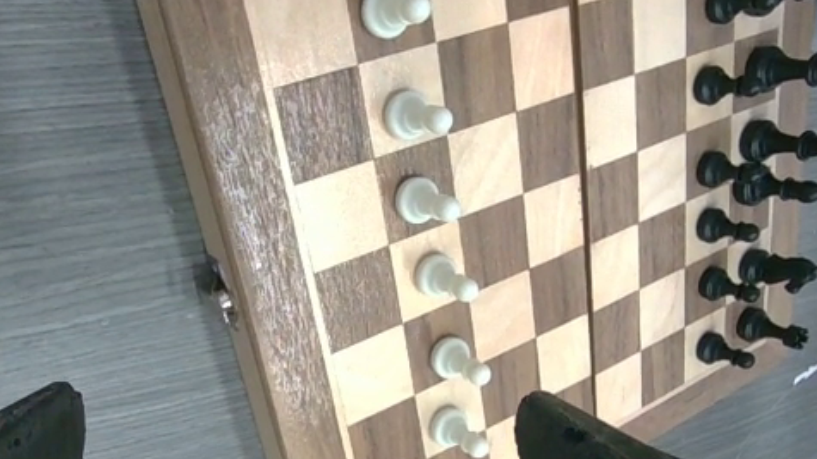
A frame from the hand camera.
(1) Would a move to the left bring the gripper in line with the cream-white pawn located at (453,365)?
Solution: no
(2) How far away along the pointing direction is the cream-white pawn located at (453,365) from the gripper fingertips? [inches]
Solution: roughly 3.2 in
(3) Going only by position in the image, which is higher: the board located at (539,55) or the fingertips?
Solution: the board located at (539,55)
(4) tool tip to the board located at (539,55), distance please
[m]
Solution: roughly 0.177 m
